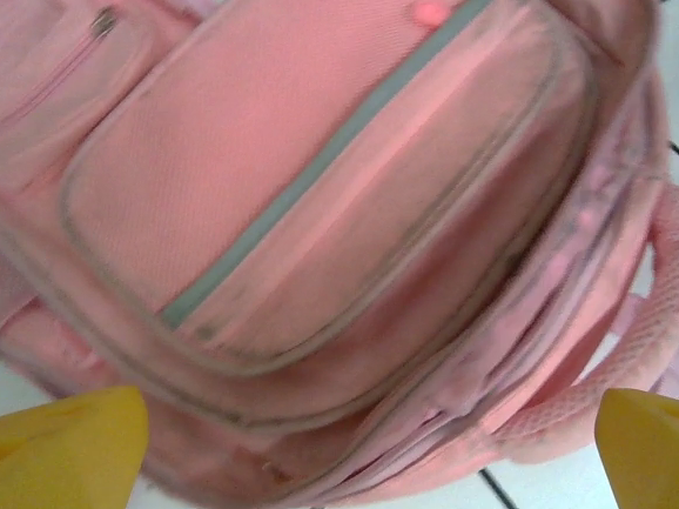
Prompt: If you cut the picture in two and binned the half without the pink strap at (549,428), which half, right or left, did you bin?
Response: left

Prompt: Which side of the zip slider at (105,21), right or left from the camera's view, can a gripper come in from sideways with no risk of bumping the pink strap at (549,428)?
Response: left

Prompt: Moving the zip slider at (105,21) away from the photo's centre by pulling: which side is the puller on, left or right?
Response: left

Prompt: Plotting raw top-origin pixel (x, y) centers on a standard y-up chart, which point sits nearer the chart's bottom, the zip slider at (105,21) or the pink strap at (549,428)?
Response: the zip slider

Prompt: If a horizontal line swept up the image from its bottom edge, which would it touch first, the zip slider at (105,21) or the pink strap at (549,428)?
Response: the pink strap

